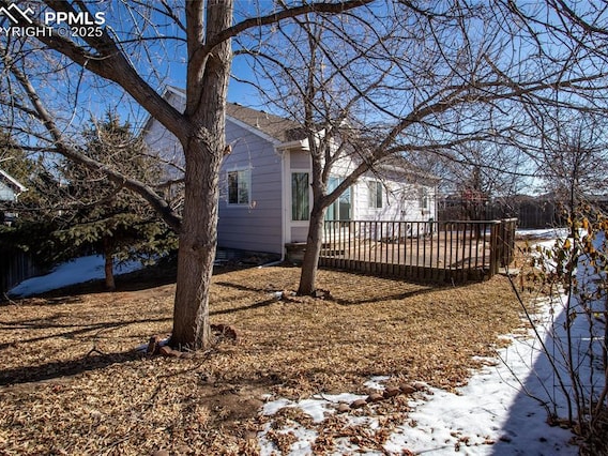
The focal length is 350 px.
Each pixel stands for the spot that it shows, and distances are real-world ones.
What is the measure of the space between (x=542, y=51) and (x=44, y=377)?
4.89 meters

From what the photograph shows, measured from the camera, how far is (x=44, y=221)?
6.64 meters

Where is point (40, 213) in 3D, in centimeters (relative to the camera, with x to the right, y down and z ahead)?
(-486, -27, 662)

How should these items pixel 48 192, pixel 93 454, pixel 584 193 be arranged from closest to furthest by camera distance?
pixel 93 454 < pixel 584 193 < pixel 48 192

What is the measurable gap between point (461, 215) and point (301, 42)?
18.0 metres

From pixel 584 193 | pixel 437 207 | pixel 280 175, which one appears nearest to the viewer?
pixel 584 193

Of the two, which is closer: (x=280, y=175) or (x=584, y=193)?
(x=584, y=193)

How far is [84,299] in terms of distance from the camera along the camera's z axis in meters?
7.43

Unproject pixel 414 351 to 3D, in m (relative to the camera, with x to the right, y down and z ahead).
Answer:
(1.20, 1.34, 3.77)

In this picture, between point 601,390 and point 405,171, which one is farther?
point 405,171

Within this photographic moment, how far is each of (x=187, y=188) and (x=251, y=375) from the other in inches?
74.5

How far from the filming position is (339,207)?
37.0 feet

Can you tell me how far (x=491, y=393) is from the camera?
282 centimetres

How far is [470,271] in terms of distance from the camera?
7015 millimetres

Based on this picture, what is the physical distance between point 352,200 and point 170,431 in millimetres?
10030

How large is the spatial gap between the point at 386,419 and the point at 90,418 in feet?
6.89

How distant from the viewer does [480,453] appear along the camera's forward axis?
2098mm

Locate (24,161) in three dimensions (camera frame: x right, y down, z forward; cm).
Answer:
(-365, -87, 470)

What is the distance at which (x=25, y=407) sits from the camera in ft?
8.72

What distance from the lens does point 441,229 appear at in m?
19.1

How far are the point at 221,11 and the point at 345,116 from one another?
1.68 meters

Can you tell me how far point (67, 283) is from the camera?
32.0 ft

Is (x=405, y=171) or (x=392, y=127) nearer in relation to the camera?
(x=392, y=127)
